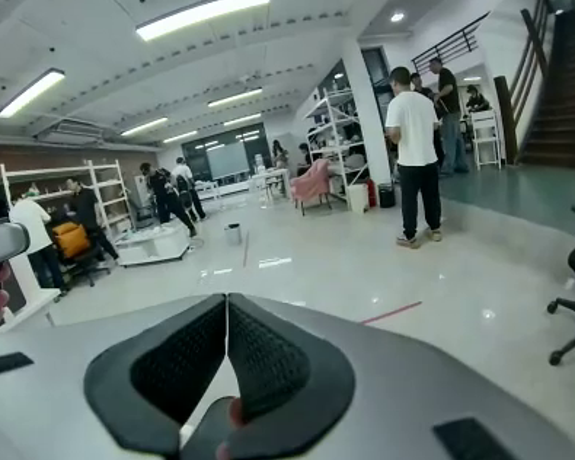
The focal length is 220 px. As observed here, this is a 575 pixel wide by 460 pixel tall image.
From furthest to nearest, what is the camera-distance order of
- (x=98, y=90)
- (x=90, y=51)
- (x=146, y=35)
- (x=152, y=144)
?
(x=152, y=144) → (x=98, y=90) → (x=90, y=51) → (x=146, y=35)

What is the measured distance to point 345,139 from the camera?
3910 millimetres

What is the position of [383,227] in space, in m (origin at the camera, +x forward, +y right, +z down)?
(2.753, 1.184, -0.003)

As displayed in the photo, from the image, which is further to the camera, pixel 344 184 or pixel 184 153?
pixel 184 153

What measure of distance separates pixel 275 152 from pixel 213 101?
1879 mm

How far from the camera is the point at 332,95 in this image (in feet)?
10.461

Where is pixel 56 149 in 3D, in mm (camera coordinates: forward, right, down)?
(2525, -4382, -1395)

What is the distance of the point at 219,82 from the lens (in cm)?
365.0

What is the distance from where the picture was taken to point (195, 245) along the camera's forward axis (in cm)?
337.8

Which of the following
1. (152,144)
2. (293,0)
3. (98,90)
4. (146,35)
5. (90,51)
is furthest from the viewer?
(152,144)

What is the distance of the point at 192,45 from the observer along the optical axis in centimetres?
210.6

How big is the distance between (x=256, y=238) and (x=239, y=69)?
10.373 feet

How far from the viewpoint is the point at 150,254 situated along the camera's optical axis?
109.92 inches

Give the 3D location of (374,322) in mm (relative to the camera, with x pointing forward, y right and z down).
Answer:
(1440, 577, 602)

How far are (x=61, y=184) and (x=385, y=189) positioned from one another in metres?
5.593

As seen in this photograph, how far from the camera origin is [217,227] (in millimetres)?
4092

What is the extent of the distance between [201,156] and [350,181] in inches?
133.19

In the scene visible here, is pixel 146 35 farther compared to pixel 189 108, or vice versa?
pixel 189 108

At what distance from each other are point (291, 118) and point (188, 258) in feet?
13.241

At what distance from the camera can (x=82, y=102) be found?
80.45 inches

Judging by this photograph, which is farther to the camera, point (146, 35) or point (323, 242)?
point (323, 242)

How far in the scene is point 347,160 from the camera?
3622 millimetres

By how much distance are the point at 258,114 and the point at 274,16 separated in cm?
265.0
